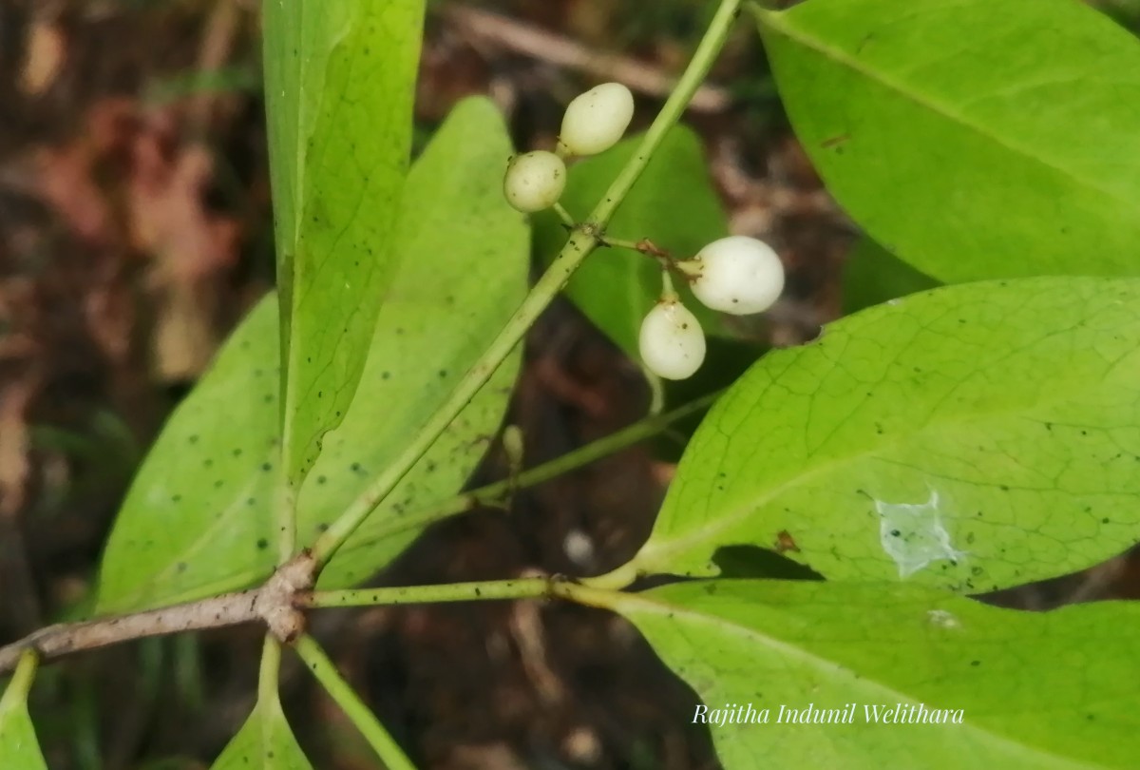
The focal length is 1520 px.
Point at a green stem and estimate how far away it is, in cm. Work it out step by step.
Pixel: (541, 472)
Endpoints: (352, 548), (722, 390)
Size in the image = √((722 - 352)² + (548 - 390)²) = 402 px
Actual size ≈ 4.0 cm
Distance from the camera = focal length × actual size / size in the image = 1520 × 4.0 / 402 = 15.1 cm
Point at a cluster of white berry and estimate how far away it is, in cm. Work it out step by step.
Pixel: (706, 273)
Endpoints: (560, 133), (733, 314)
Size in the image = √((733 - 560)² + (314 - 133)²) = 250 px
Actual size ≈ 2.1 cm
Distance from the camera = focal length × actual size / size in the image = 1520 × 2.1 / 250 = 12.8 cm
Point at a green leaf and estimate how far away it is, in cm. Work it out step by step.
Pixel: (394, 395)
Endpoints: (121, 610), (513, 213)
Size in the image = √((513 - 121)² + (610 - 213)²) = 558 px
Actual size ≈ 5.6 cm
Distance from the camera = focal length × actual size / size in the image = 1520 × 5.6 / 558 = 15.3 cm
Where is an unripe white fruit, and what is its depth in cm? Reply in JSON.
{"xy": [736, 275], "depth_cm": 12.7}
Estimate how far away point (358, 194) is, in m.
0.12
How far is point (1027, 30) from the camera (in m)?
0.13
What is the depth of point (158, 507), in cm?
15.4
